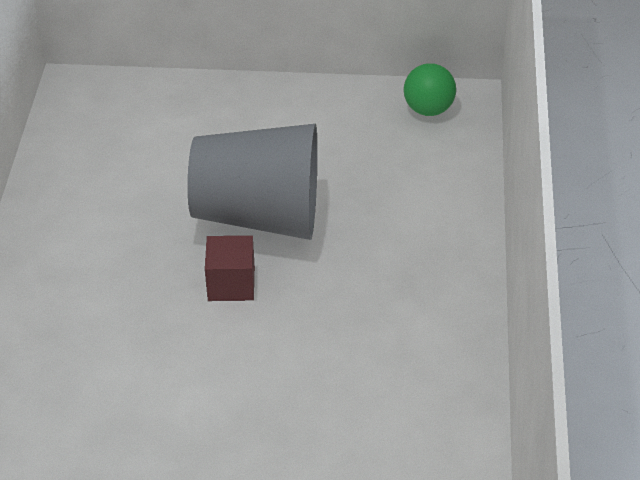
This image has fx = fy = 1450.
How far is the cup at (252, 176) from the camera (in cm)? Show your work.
Physical span ≈ 7.1 cm
Endpoints: (250, 228), (254, 130)
Span in pixels = sqrt((254 - 250)^2 + (228 - 130)^2) = 98 px
Distance = focal length * physical span / span in pixels = 1450 * 7.1 / 98 = 105.1 cm
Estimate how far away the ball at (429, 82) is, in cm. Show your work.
Physical span ≈ 4.2 cm
Endpoints: (429, 63), (429, 115)
Span in pixels = 115 - 63 = 52 px
Distance = focal length * physical span / span in pixels = 1450 * 4.2 / 52 = 117.1 cm
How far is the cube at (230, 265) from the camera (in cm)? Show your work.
Physical span ≈ 4.6 cm
Endpoints: (230, 236), (230, 300)
Span in pixels = 300 - 236 = 64 px
Distance = focal length * physical span / span in pixels = 1450 * 4.6 / 64 = 104.2 cm
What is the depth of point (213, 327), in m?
1.025
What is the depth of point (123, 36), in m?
1.214
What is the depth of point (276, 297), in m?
1.045
